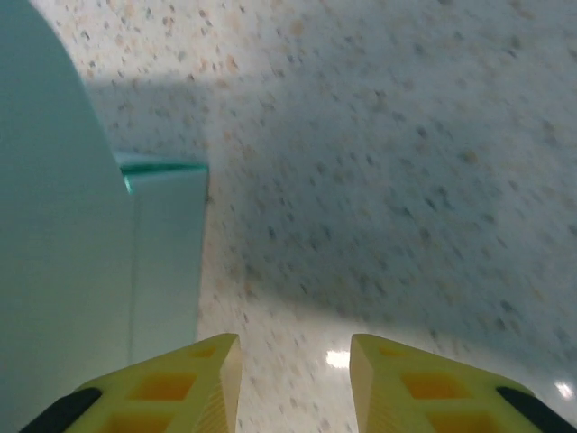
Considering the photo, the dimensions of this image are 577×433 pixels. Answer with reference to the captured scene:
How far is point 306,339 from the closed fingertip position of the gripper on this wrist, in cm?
2.7

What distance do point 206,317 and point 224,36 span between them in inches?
3.89

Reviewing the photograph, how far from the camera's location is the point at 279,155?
0.371 ft

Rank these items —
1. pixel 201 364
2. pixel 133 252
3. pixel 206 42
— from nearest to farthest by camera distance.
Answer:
pixel 201 364 < pixel 133 252 < pixel 206 42

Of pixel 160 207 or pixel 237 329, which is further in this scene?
pixel 237 329

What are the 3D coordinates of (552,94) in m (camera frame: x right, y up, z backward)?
(0.064, 0.031, -0.085)

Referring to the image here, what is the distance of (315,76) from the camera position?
10.5cm

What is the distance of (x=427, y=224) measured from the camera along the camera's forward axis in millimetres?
100

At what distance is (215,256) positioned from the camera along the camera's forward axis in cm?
12.8

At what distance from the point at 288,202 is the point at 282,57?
45 mm

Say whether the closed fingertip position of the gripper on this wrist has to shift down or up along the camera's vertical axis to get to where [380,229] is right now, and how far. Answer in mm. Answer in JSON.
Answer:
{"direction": "up", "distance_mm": 32}

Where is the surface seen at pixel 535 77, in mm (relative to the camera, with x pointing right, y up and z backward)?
(60, 35, -86)

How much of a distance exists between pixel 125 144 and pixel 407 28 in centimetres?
10.6

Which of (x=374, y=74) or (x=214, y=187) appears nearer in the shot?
(x=374, y=74)

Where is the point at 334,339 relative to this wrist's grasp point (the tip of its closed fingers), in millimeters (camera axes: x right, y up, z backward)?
(13, -4, -22)

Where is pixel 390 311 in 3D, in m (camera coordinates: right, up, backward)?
(0.031, -0.028, -0.107)

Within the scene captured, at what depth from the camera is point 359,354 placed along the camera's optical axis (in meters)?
0.082

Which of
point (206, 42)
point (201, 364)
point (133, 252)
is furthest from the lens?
point (206, 42)

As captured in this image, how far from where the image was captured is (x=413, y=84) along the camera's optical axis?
9.6cm

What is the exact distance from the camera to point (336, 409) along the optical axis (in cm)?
11.9

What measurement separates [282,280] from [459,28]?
0.088 meters

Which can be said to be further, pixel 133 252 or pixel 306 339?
pixel 306 339

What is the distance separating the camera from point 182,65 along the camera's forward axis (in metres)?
0.121

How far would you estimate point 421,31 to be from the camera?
0.306 feet

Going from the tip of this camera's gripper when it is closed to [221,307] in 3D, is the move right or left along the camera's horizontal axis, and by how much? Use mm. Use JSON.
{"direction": "left", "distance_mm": 27}

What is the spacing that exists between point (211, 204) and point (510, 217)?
92 millimetres

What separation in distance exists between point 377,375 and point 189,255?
0.077m
